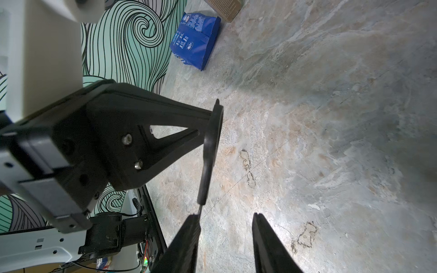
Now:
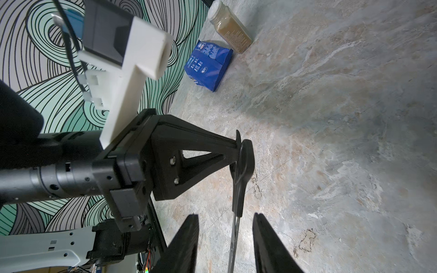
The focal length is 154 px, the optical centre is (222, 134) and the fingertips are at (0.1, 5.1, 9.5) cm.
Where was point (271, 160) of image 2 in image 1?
[266, 143]
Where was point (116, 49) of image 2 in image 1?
out of view
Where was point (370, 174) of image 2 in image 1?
[386, 156]
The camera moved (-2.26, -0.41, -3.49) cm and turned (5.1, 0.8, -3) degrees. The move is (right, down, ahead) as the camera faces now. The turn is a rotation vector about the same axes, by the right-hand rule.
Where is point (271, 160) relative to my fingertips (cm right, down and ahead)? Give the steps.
Match in image 1: (266, 143)
Lens distortion: small
Without the rotation = (266, 143) rotated by (-5.1, -0.8, 3) degrees = (263, 159)
Parallax in x = 263 - 271 = -8 px, too small to triangulate
Depth by eye ≈ 24.6 cm
Right of the camera ≈ 7.9 cm
Down from the camera ≈ 3.8 cm
Offset = (right, down, depth) - fingertips = (7.9, 3.8, 24.6) - (0.1, 5.1, 9.5) = (7.8, -1.3, 15.1) cm
Between the fingers? no
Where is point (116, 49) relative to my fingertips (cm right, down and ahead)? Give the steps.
Match in image 1: out of view, so can't triangulate
Depth by eye ≈ 10.2 cm
Right of the camera ≈ -7.0 cm
Down from the camera ≈ -5.3 cm
Offset = (right, down, depth) - fingertips = (-7.0, -5.3, 10.2) - (0.1, 5.1, 9.5) = (-7.1, -10.4, 0.7) cm
Between the fingers? no
